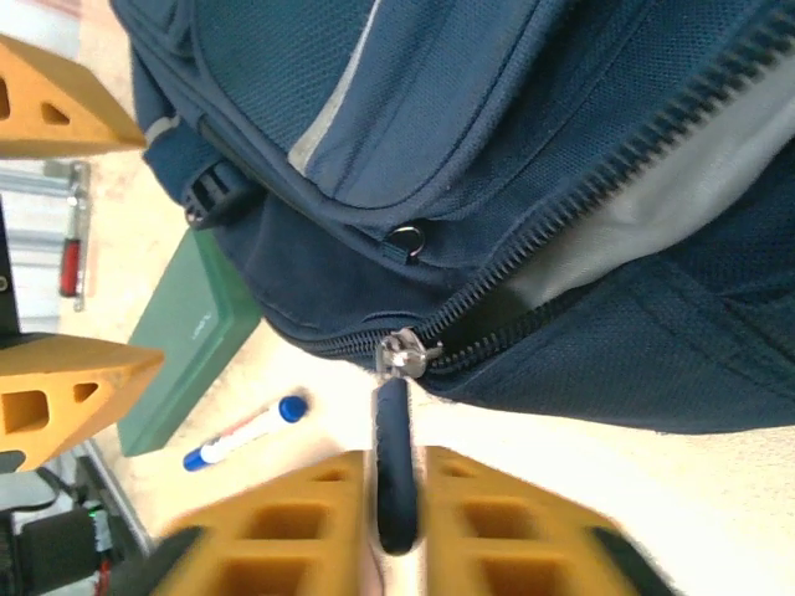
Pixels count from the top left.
How far forward of the tool tip is the bag seen at (454, 112), along the tool axis? No need to be exact. Say it as you would aloud.
Four centimetres.
Tell me the sideways distance I'd have to cover to line up with the bag seen at (454, 112). No need to be exact. Say it as you would aloud.
Right: one centimetre.
Find the gripper-frame vertical offset from the pointing axis to the bag seen at (454, 112). No need to be exact. Say it as you would aloud.
Up: six centimetres.
What's the planar correction from the current tool axis to the zipper slider seen at (401, 354)? No need to be exact. Say it as you would aloud.
Right: zero centimetres / up: two centimetres.
